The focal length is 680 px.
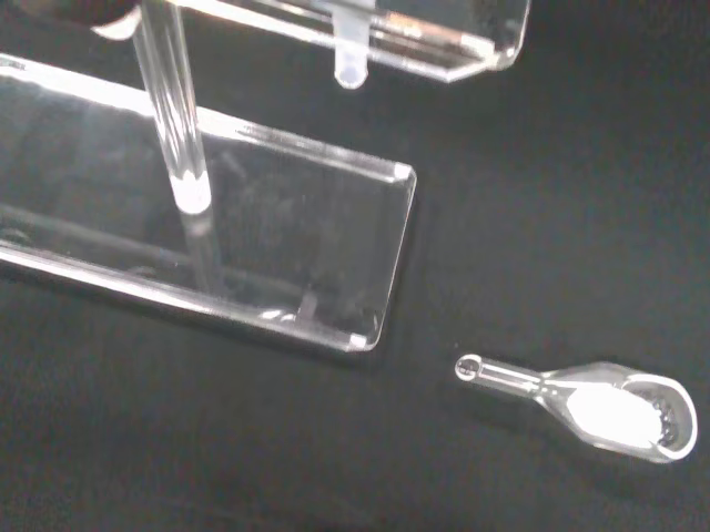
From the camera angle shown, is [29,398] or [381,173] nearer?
[29,398]

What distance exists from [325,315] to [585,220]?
144mm

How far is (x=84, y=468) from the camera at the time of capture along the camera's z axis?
0.901ft

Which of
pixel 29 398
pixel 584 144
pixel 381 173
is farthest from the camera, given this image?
pixel 584 144

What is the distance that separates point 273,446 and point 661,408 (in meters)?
0.173

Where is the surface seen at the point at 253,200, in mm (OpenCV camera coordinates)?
(-51, -33, 328)

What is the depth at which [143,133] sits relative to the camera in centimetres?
33.4

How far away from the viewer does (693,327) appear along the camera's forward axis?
33.2 cm

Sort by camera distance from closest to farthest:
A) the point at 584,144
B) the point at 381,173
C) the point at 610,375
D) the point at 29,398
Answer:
the point at 29,398, the point at 610,375, the point at 381,173, the point at 584,144

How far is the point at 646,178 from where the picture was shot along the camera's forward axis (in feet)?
1.187

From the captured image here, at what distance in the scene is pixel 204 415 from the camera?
0.946 ft

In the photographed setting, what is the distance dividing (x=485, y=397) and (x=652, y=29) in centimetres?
24.9

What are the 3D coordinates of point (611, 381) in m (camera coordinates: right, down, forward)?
(0.112, 0.051, 0.302)

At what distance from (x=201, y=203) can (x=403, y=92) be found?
125 millimetres

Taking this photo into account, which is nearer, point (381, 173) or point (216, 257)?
point (216, 257)

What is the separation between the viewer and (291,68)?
0.361m

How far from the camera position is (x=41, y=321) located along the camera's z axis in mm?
295

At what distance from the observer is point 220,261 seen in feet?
1.030

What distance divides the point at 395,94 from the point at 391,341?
0.137m

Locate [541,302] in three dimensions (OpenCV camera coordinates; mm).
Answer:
(89, 17, 328)

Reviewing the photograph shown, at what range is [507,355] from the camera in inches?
12.41

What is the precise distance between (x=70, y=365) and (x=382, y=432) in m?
0.136

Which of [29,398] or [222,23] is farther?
[222,23]
